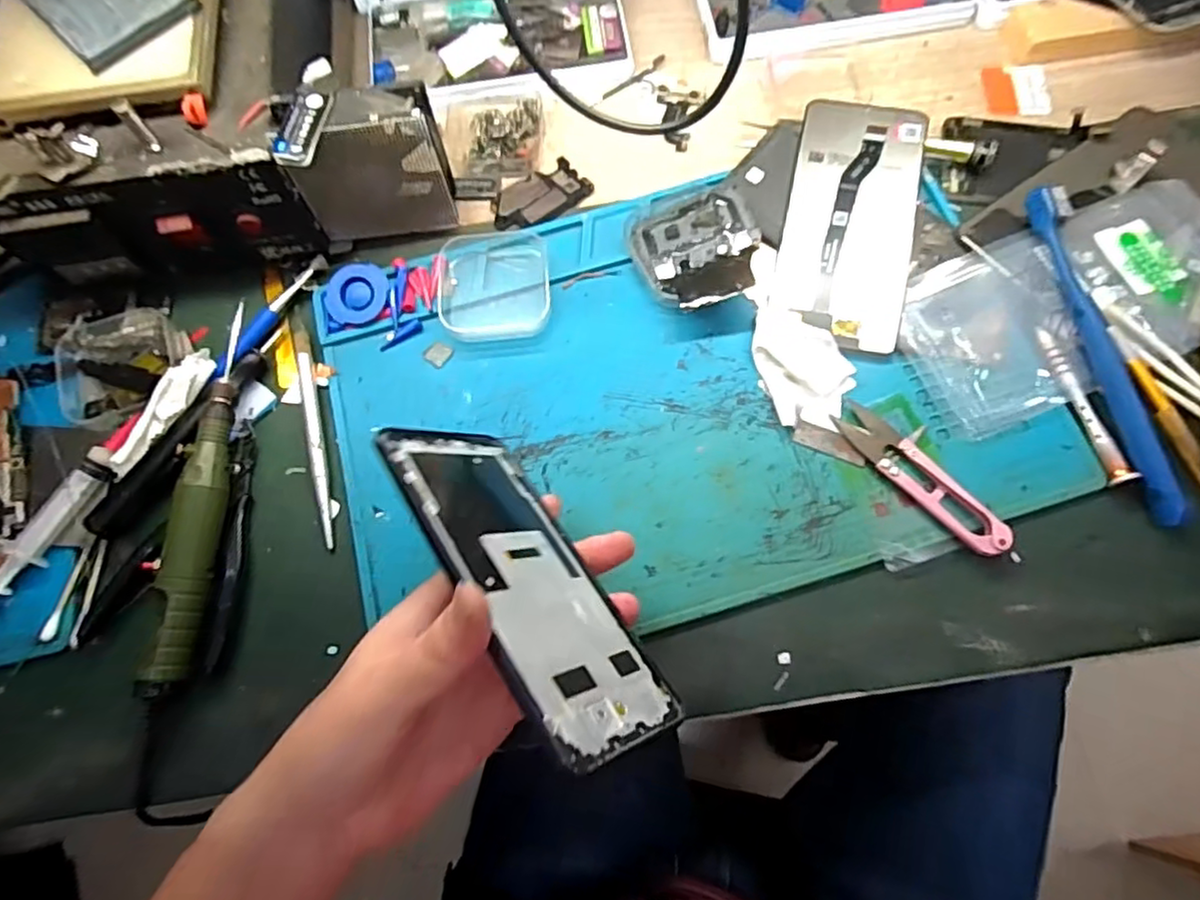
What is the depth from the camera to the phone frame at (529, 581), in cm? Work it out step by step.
Edge pixels: (399, 429), (620, 756)
Real span across the view ≈ 16.5 cm
Span in pixels = √((620 - 399)² + (756 - 429)²) = 395 px
Focal length ≈ 670 px
Distance from the camera = focal length × real span / span in pixels = 670 × 16.5 / 395 = 28.0 cm
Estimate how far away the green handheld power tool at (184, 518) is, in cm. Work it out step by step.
Edge pixels: (223, 379), (162, 692)
Real span across the view ≈ 16.4 cm
Span in pixels = √((223 - 162)² + (692 - 379)²) = 319 px
Distance from the camera = focal length × real span / span in pixels = 670 × 16.4 / 319 = 34.4 cm
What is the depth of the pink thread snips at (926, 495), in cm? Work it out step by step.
Edge pixels: (848, 406), (1013, 546)
Real span across the view ≈ 11.1 cm
Span in pixels = √((1013 - 848)² + (546 - 406)²) = 216 px
Distance from the camera = focal length × real span / span in pixels = 670 × 11.1 / 216 = 34.4 cm
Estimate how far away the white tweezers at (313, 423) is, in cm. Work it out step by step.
Edge pixels: (296, 324), (335, 550)
Real span across the view ≈ 12.9 cm
Span in pixels = √((335 - 296)² + (550 - 324)²) = 229 px
Distance from the camera = focal length × real span / span in pixels = 670 × 12.9 / 229 = 37.7 cm
